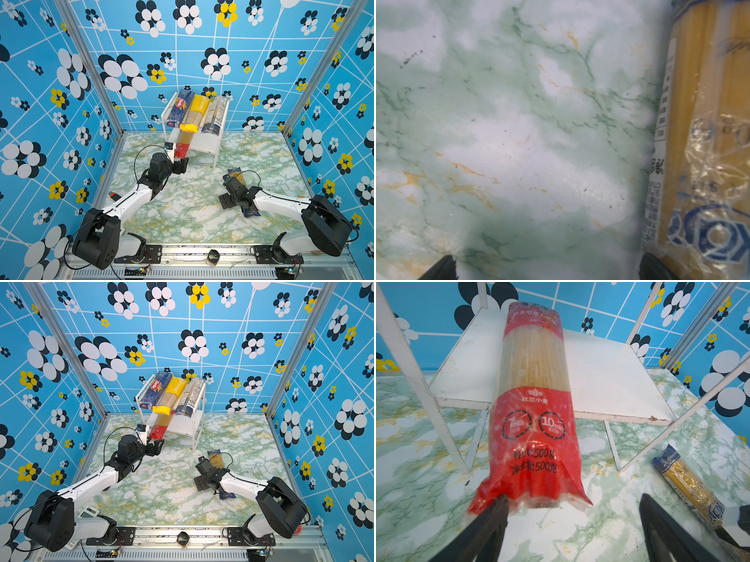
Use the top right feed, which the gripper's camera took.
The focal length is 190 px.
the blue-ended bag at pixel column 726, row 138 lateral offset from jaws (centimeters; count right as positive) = 8.1
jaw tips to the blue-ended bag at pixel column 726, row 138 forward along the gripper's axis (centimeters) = 1.7
